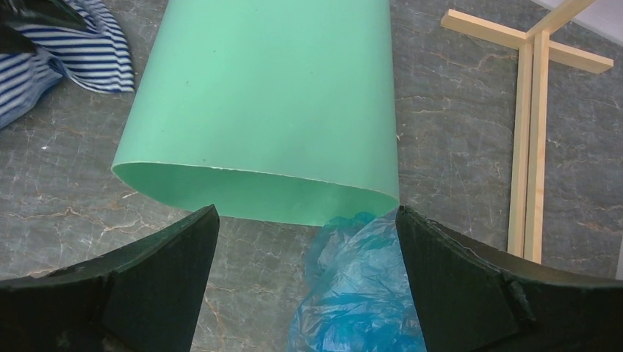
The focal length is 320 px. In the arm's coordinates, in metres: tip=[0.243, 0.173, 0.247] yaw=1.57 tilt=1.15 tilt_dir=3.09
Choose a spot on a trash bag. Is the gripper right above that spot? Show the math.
Trash bag: at (355, 315)
Going straight down, the gripper lands at: (283, 241)
Offset right in the picture ~ 0.058 m
Offset up in the picture ~ -0.067 m
Picture right, in the arm's axes = (cos(yaw), sin(yaw)) = (cos(1.57), sin(1.57)) = (0.001, 1.000)
Picture up, in the arm's axes = (-sin(yaw), cos(yaw)) = (-1.000, 0.001)
Move = offset right * picture right + offset up * picture up = 0.058 * (0.001, 1.000) + (-0.067) * (-1.000, 0.001) = (0.067, 0.058) m
New position = tip + move = (0.243, 0.173) + (0.067, 0.058) = (0.310, 0.231) m
Distance to move = sqrt(0.067**2 + 0.058**2) = 0.089 m
Lined up (within 0.02 m)? 0.089 >= 0.02, so no
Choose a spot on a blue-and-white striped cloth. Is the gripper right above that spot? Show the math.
Blue-and-white striped cloth: at (81, 55)
Going straight down, the gripper lands at: (283, 241)
Offset right in the picture ~ -0.248 m
Offset up in the picture ~ 0.214 m
Picture right, in the arm's axes = (cos(yaw), sin(yaw)) = (cos(1.57), sin(1.57)) = (0.001, 1.000)
Picture up, in the arm's axes = (-sin(yaw), cos(yaw)) = (-1.000, 0.001)
Move = offset right * picture right + offset up * picture up = -0.248 * (0.001, 1.000) + 0.214 * (-1.000, 0.001) = (-0.214, -0.248) m
New position = tip + move = (0.243, 0.173) + (-0.214, -0.248) = (0.029, -0.075) m
Distance to move = sqrt((-0.214)**2 + (-0.248)**2) = 0.328 m
Lined up (within 0.02 m)? 0.328 >= 0.02, so no
